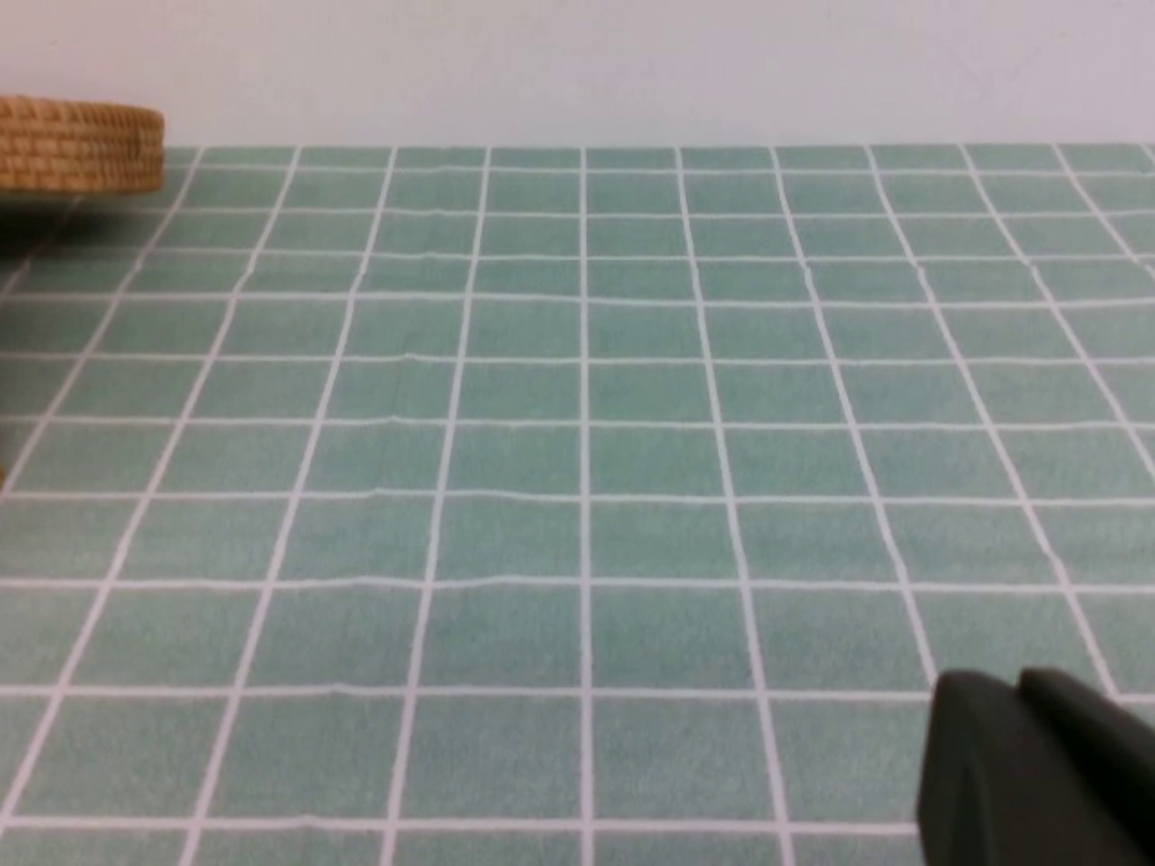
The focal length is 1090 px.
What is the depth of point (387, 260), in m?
0.492
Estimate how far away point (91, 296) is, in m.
0.460
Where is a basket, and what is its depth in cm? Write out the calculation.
Location: (58, 145)
Opposite edges: (82, 103), (82, 192)
Span in pixels = 192 - 103 = 89 px
Physical span ≈ 3.1 cm
Distance from the camera = focal length · physical span / span in pixels = 1090 · 3.1 / 89 = 38.0 cm
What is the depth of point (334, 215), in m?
0.526
